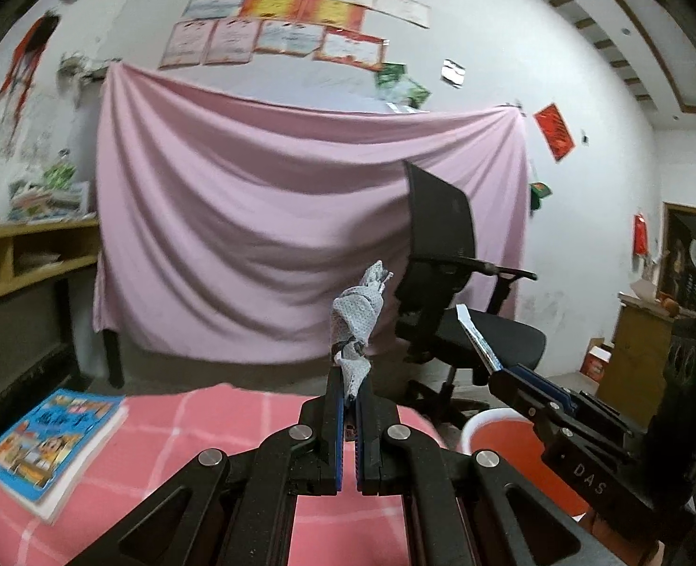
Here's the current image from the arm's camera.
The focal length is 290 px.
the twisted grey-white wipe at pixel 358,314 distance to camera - 0.128 meters
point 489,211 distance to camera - 1.158 meters
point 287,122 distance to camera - 0.899 meters
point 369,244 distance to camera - 1.039 meters
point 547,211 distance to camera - 1.308 meters
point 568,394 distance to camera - 0.140 meters
